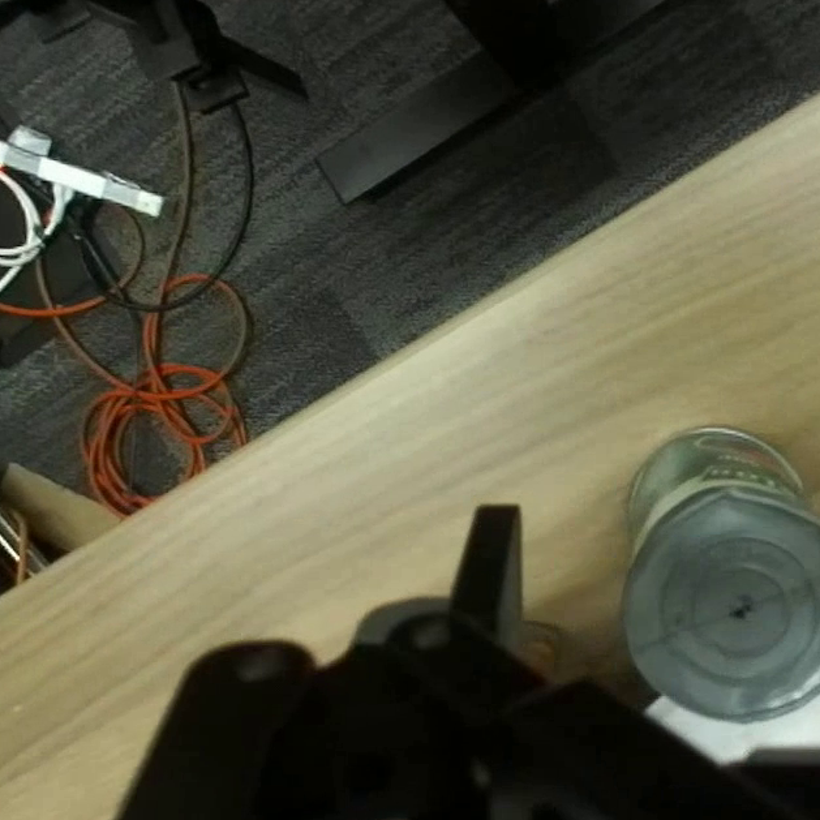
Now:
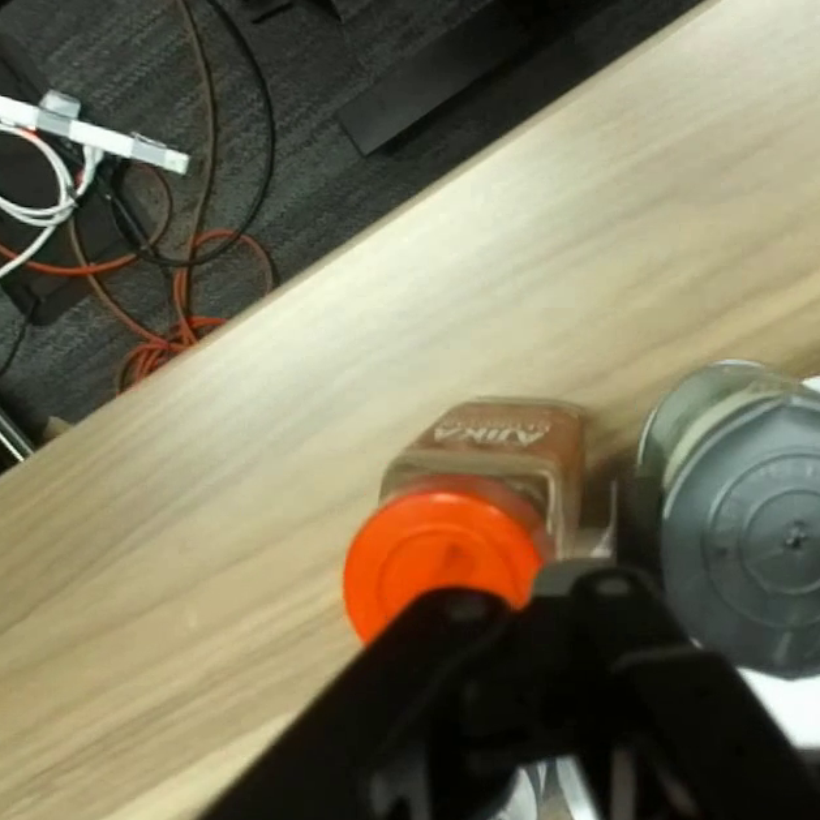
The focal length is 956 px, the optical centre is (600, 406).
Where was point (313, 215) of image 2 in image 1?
[291, 262]
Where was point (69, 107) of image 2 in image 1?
[39, 144]
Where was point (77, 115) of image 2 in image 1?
[47, 152]
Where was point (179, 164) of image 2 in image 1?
[152, 206]
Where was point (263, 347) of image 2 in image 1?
[175, 544]
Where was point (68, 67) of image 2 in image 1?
[40, 101]
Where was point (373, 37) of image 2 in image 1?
[358, 81]
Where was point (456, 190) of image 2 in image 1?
[411, 369]
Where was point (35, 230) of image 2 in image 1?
[0, 269]
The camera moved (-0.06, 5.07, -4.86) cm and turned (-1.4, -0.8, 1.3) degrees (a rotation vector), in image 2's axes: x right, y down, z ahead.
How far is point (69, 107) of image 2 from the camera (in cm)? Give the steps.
Same point in image 1: (39, 144)
Lens distortion: small
With the camera's turn undone = (39, 144) rotated by (1.4, 0.8, -1.3) degrees = (47, 134)
Parallax in y = 134 - 107 = 27 px
Pixels from centre = 134 - 406 = -272 px
Depth = (focal length * move down - pixels from centre * move ahead) / parallax = (956 * 5.07 - (-272) * (-4.86)) / 27 = (4846.92 - 1321.92) / 27 = 3525 / 27 = 130.6 cm
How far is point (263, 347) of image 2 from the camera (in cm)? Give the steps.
Same point in image 1: (175, 544)
Lens distortion: small
With the camera's turn undone = (175, 544) rotated by (1.4, 0.8, -1.3) degrees = (195, 529)
Parallax in y = 529 - 347 = 182 px
Pixels from centre = 529 - 406 = 123 px
Depth = (focal length * move down - pixels from centre * move ahead) / parallax = (956 * 5.07 - 123 * (-4.86)) / 182 = (4846.92 - (-597.78)) / 182 = 5444.7 / 182 = 29.9 cm
